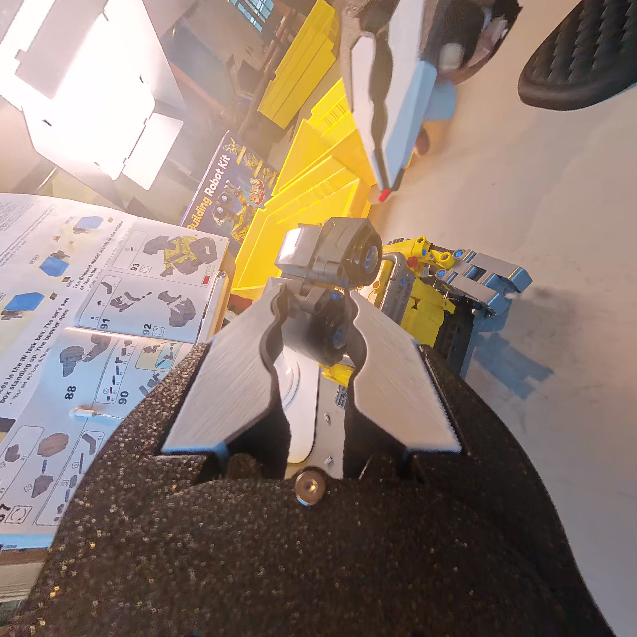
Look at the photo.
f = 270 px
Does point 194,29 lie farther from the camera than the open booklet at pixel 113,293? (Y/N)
Y
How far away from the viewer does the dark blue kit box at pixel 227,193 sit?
63.2 cm
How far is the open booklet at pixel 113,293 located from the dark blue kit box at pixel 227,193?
41.2 cm
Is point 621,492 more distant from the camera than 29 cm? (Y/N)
N
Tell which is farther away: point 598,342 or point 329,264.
point 598,342
